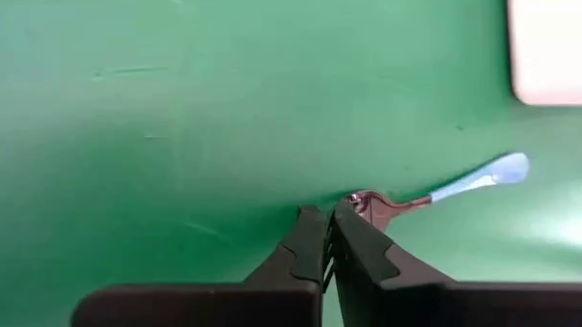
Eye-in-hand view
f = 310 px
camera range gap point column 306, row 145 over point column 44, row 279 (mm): 26
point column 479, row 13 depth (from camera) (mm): 136
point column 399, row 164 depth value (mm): 119
